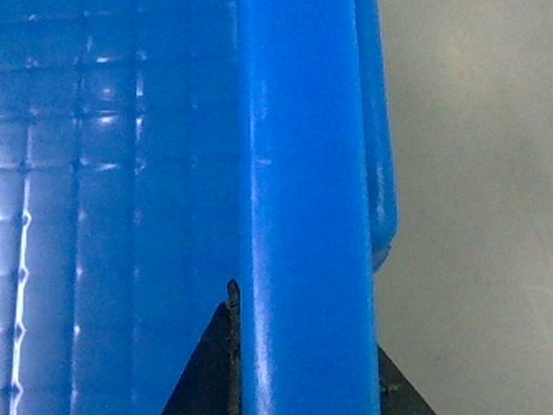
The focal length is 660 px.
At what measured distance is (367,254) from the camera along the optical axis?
8.0 centimetres

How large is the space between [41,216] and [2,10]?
9.2 cm

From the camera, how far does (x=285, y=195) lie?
0.262 ft

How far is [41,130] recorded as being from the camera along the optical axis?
249 mm

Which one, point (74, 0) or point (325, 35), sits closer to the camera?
point (325, 35)

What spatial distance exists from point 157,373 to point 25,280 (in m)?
0.059

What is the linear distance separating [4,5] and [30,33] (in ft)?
0.060

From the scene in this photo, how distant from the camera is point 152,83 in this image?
0.831ft

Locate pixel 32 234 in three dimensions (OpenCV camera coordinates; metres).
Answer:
(-0.091, 0.010, 0.240)

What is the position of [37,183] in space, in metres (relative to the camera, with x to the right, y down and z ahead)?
(-0.092, -0.009, 0.244)

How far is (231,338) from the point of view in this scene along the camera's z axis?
0.270 ft

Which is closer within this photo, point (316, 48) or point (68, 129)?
point (316, 48)

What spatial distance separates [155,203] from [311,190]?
0.169m

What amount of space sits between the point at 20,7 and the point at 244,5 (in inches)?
8.28

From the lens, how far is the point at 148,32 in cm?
25.8

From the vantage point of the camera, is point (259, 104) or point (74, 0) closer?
point (259, 104)

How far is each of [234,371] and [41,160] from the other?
0.192m

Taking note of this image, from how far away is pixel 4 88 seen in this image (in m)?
0.254

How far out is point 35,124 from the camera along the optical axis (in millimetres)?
250

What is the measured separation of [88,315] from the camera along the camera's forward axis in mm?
233

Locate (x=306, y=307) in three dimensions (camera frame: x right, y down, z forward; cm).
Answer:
(0.3, 1.1, 7.8)
